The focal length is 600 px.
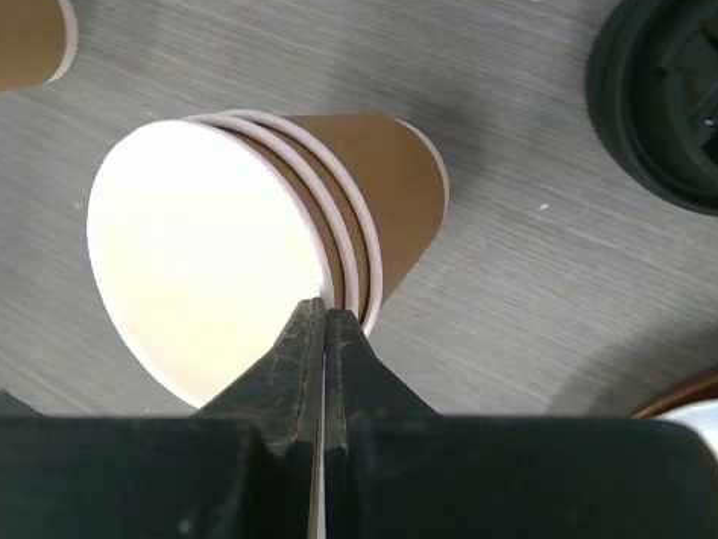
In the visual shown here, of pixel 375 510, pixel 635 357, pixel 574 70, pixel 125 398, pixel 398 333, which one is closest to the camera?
pixel 375 510

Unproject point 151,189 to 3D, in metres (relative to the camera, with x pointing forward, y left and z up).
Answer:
(0.170, 0.061, 0.024)

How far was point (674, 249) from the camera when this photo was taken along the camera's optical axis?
0.265 meters

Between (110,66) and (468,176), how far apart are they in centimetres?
21.3

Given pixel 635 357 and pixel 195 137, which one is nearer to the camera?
pixel 195 137

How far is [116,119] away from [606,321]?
11.33 inches

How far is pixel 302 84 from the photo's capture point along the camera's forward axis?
0.976ft

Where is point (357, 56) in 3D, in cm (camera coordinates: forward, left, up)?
(28.5, 0.1, 10.3)

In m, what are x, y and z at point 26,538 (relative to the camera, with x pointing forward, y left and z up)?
(0.030, 0.017, -0.014)

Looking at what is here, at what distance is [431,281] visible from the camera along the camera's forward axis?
0.306 meters

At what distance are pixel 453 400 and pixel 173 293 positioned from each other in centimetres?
18.3

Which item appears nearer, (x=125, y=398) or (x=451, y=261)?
(x=451, y=261)

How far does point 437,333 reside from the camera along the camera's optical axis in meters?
0.314

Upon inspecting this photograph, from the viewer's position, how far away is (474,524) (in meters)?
0.032

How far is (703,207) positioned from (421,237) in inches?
3.86

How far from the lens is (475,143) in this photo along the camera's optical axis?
0.915ft

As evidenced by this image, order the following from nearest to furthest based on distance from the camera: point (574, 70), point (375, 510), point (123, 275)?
point (375, 510) → point (123, 275) → point (574, 70)

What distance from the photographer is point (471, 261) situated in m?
0.297

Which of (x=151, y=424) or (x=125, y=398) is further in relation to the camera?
(x=125, y=398)

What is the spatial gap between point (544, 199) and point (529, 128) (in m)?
0.034

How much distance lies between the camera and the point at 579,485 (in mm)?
33

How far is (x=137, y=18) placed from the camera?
316 millimetres

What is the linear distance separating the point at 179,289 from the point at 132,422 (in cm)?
16.1
